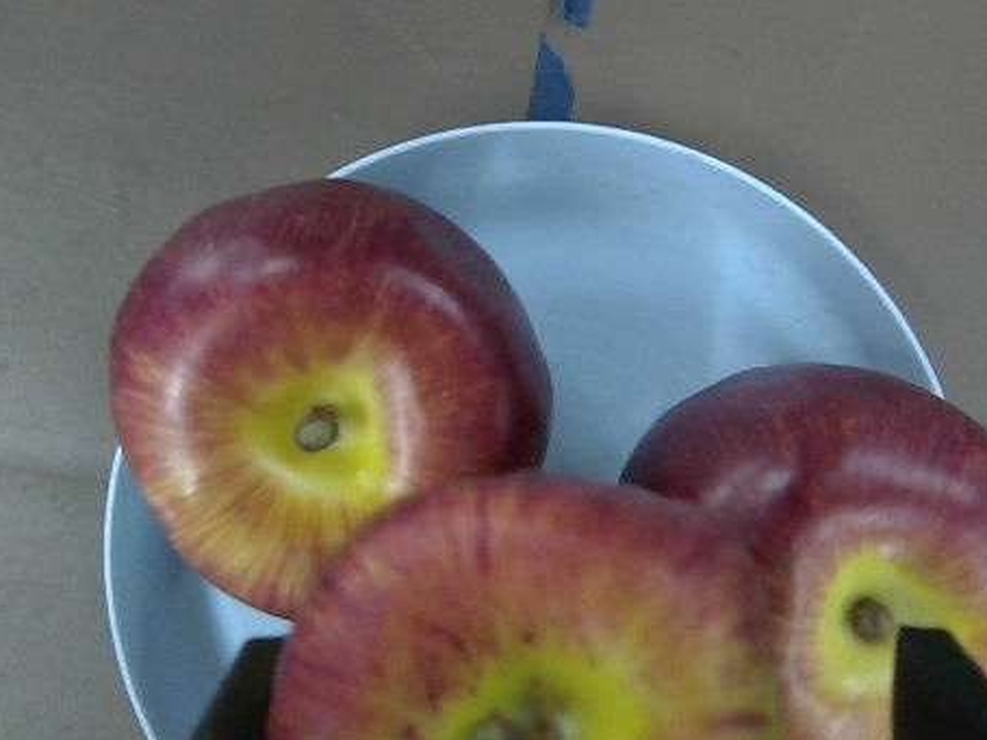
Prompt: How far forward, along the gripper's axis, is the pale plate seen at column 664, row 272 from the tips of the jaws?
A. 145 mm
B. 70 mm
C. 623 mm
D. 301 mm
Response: B. 70 mm

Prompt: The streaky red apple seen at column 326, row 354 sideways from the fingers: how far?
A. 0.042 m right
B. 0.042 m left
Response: B. 0.042 m left

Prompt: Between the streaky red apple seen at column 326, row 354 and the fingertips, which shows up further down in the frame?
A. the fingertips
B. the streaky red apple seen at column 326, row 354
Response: A. the fingertips

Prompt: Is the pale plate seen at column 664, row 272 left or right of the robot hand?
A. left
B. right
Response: B. right

